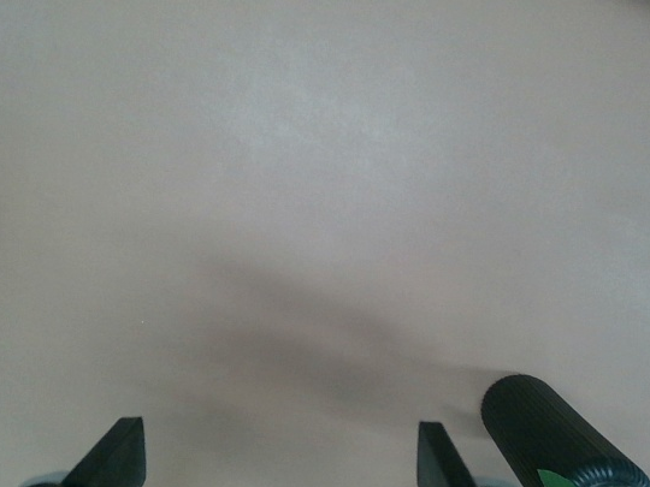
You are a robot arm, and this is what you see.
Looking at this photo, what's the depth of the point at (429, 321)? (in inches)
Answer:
I'd estimate 22.3 in.
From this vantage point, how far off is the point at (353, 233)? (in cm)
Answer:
The point at (353, 233) sits about 55.5 cm away.
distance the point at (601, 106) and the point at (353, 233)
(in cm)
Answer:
Approximately 31.8 cm.
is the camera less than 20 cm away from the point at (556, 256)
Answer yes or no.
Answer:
no
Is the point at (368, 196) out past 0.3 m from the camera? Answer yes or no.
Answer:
yes
